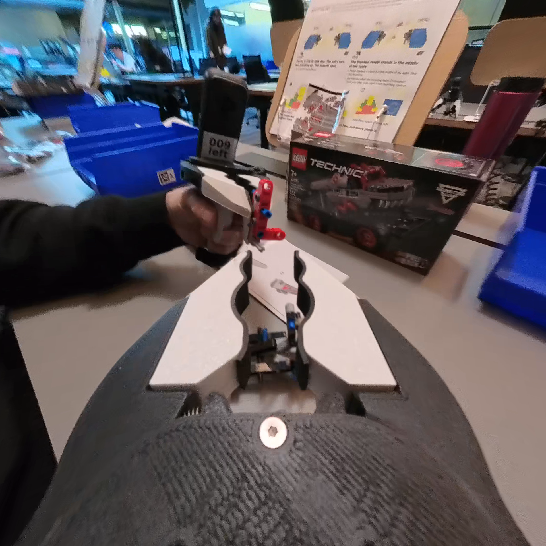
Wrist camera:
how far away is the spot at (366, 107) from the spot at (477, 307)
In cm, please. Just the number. 37.9
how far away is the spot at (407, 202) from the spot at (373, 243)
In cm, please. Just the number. 8.0
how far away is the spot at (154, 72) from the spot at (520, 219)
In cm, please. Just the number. 490.2
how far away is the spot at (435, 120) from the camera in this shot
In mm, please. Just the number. 1176
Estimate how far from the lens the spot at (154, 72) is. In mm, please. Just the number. 3510
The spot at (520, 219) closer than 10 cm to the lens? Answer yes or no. No.
